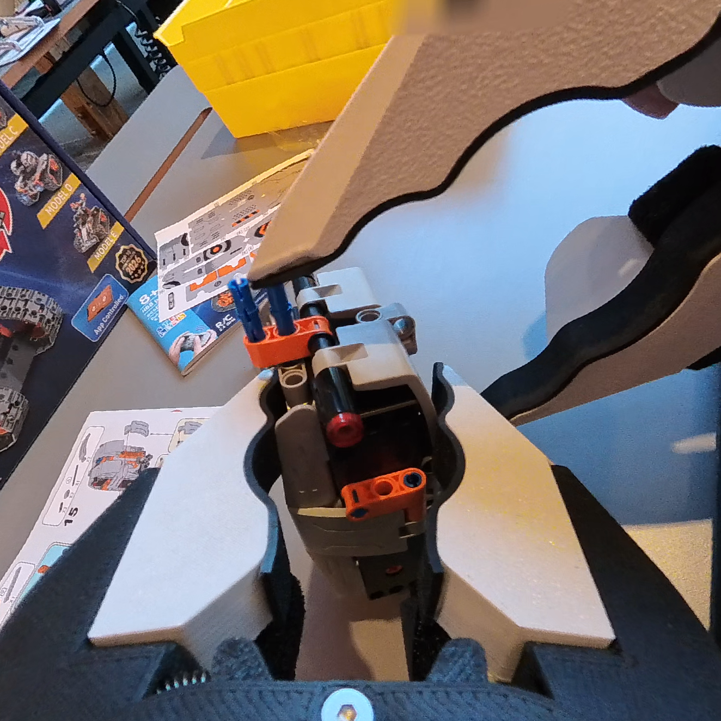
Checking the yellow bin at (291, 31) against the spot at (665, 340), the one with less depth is the spot at (665, 340).
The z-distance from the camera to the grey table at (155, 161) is 0.545 metres.
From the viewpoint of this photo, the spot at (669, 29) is 0.070 metres away.
